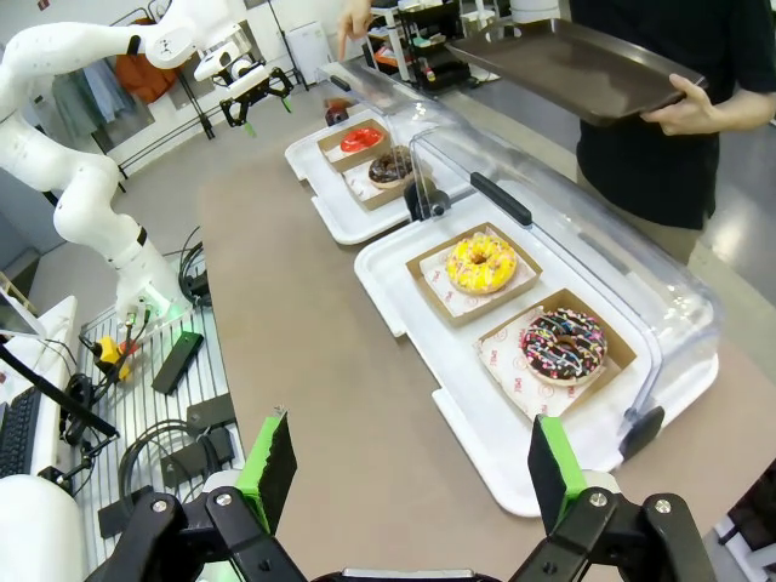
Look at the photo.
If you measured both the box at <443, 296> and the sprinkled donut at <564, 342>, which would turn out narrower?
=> sprinkled donut
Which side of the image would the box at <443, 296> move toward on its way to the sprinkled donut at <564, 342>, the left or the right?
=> right
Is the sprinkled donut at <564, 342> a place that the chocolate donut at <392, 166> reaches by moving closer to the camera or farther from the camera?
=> closer
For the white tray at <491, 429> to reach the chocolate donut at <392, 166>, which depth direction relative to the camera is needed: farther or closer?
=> farther
